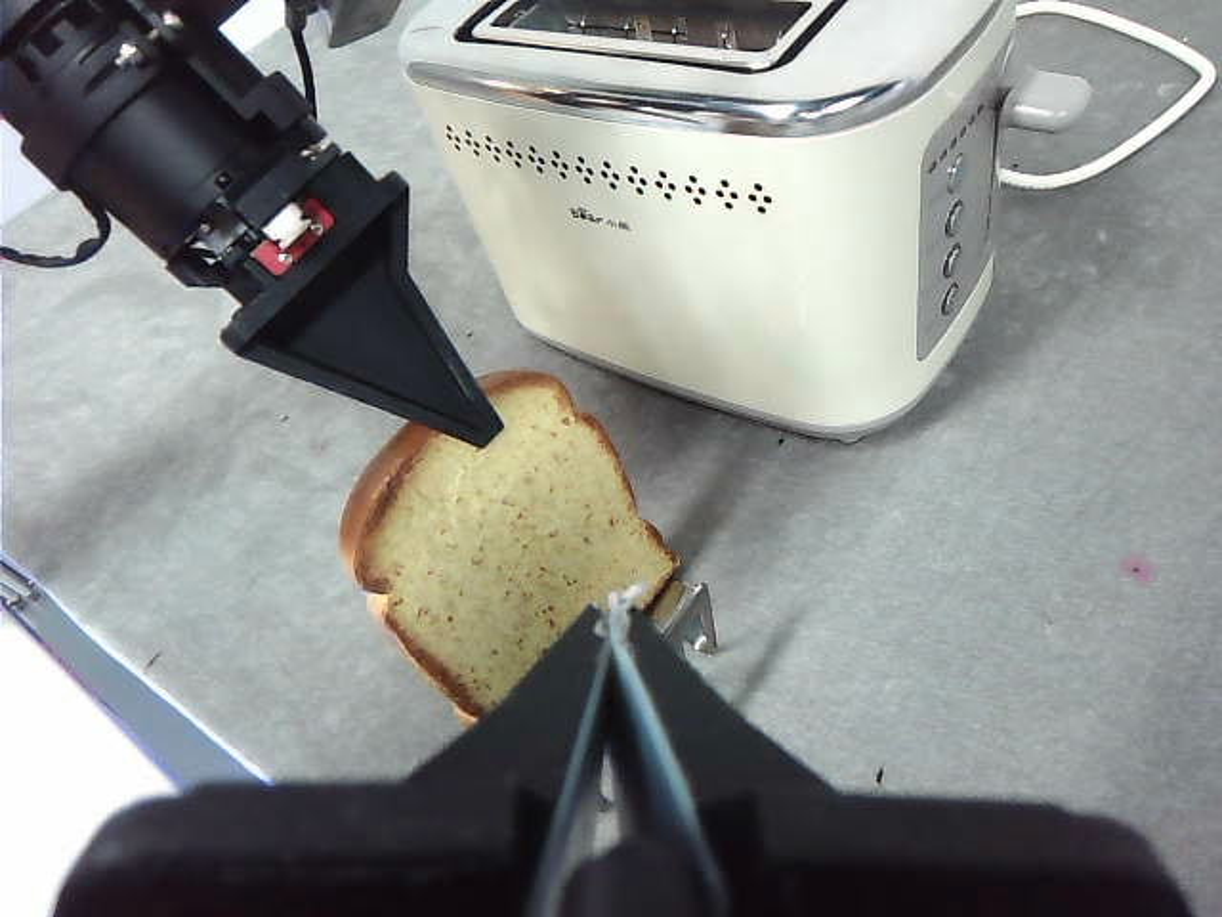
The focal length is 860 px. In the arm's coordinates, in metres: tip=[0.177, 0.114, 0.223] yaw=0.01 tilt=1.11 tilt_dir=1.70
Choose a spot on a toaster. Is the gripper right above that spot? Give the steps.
Toaster: pixel (732, 199)
Spot straight below the gripper: below the picture
Error right in the picture: about 0.025 m
Error up in the picture: about 0.208 m
Picture right, in the arm's axes = (cos(yaw), sin(yaw)) = (cos(0.01), sin(0.01)) = (1.000, 0.010)
Picture up, in the arm's axes = (-sin(yaw), cos(yaw)) = (-0.010, 1.000)
Move = error right * picture right + error up * picture up = 0.025 * (1.000, 0.010) + 0.208 * (-0.010, 1.000) = (0.023, 0.208) m
Goal = tip + move = (0.177, 0.114) + (0.023, 0.208) = (0.200, 0.322) m
Distance to move = sqrt(0.023^2 + 0.208^2) = 0.209 m
Lined up (within 0.02 m)? 0.209 >= 0.02, so no
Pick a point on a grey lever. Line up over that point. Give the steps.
Grey lever: pixel (1045, 104)
Spot straight below the gripper: below the picture
Error right in the picture: about 0.141 m
Error up in the picture: about 0.241 m
Picture right, in the arm's axes = (cos(yaw), sin(yaw)) = (cos(0.01), sin(0.01)) = (1.000, 0.010)
Picture up, in the arm's axes = (-sin(yaw), cos(yaw)) = (-0.010, 1.000)
Move = error right * picture right + error up * picture up = 0.141 * (1.000, 0.010) + 0.241 * (-0.010, 1.000) = (0.139, 0.242) m
Goal = tip + move = (0.177, 0.114) + (0.139, 0.242) = (0.316, 0.356) m
Distance to move = sqrt(0.139^2 + 0.242^2) = 0.279 m
Lined up to begin with (within 0.02 m)? 0.279 >= 0.02, so no
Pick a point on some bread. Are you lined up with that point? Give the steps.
Bread: pixel (482, 549)
Spot straight below the gripper: below the picture
Error right in the picture: about -0.075 m
Error up in the picture: about 0.103 m
Picture right, in the arm's axes = (cos(yaw), sin(yaw)) = (cos(0.01), sin(0.01)) = (1.000, 0.010)
Picture up, in the arm's axes = (-sin(yaw), cos(yaw)) = (-0.010, 1.000)
Move = error right * picture right + error up * picture up = -0.075 * (1.000, 0.010) + 0.103 * (-0.010, 1.000) = (-0.076, 0.102) m
Goal = tip + move = (0.177, 0.114) + (-0.076, 0.102) = (0.101, 0.216) m
Distance to move = sqrt((-0.076)^2 + 0.102^2) = 0.127 m
Lined up (within 0.02 m)? 0.127 >= 0.02, so no
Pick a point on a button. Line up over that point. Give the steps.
Button: pixel (957, 170)
Spot straight below the gripper: below the picture
Error right in the picture: about 0.108 m
Error up in the picture: about 0.226 m
Picture right, in the arm's axes = (cos(yaw), sin(yaw)) = (cos(0.01), sin(0.01)) = (1.000, 0.010)
Picture up, in the arm's axes = (-sin(yaw), cos(yaw)) = (-0.010, 1.000)
Move = error right * picture right + error up * picture up = 0.108 * (1.000, 0.010) + 0.226 * (-0.010, 1.000) = (0.106, 0.227) m
Goal = tip + move = (0.177, 0.114) + (0.106, 0.227) = (0.283, 0.341) m
Distance to move = sqrt(0.106^2 + 0.227^2) = 0.251 m
Lined up to begin with (within 0.02 m)? 0.251 >= 0.02, so no
